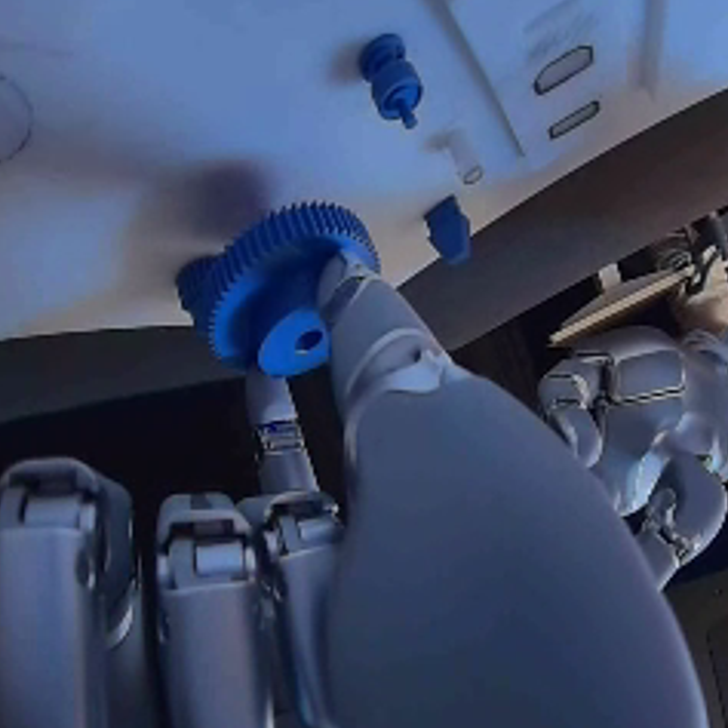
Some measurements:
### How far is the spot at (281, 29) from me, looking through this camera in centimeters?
9.0 centimeters

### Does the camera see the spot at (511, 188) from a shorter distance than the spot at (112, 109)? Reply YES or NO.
NO

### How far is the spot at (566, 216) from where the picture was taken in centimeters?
29.5 centimeters

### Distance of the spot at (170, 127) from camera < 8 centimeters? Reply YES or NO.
NO

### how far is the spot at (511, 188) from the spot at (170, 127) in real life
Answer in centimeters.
18.0 centimeters

